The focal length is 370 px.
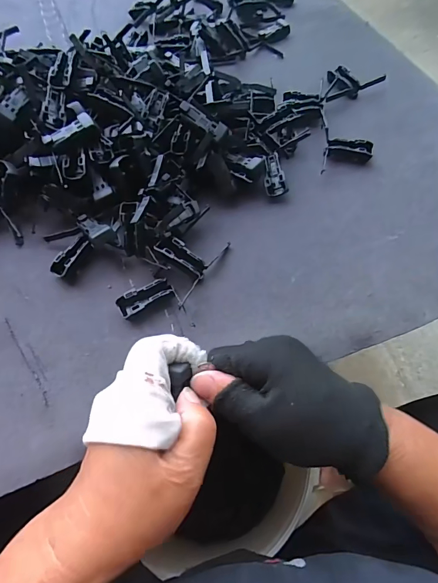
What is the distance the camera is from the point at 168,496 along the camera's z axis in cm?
18.4

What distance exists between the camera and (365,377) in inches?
31.75

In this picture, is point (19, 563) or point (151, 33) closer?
point (19, 563)

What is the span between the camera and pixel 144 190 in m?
0.33

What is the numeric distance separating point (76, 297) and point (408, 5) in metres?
1.67

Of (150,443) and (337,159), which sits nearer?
(150,443)

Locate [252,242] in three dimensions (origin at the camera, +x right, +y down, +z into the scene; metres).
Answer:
(0.032, -0.046, 0.348)

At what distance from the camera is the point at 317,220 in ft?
1.18

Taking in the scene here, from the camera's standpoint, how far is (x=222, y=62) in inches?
19.00

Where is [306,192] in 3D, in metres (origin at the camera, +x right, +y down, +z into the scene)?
(0.088, -0.101, 0.373)

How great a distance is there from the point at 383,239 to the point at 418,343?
23.70 inches

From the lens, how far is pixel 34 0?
0.57 metres

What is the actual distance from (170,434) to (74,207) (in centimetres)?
25.0

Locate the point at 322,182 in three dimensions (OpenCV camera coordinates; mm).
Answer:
(106, -112, 378)

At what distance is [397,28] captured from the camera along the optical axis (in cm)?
130.7

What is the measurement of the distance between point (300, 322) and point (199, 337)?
8.6 centimetres

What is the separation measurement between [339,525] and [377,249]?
268 mm

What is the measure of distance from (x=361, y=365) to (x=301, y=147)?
0.58 metres

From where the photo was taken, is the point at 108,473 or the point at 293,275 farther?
the point at 293,275

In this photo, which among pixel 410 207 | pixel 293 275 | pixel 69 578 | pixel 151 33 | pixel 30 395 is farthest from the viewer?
pixel 151 33

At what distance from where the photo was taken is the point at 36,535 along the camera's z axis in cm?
19.0

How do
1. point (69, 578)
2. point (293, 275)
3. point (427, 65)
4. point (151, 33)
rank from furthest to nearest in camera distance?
point (427, 65)
point (151, 33)
point (293, 275)
point (69, 578)

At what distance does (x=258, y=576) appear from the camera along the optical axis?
203 mm
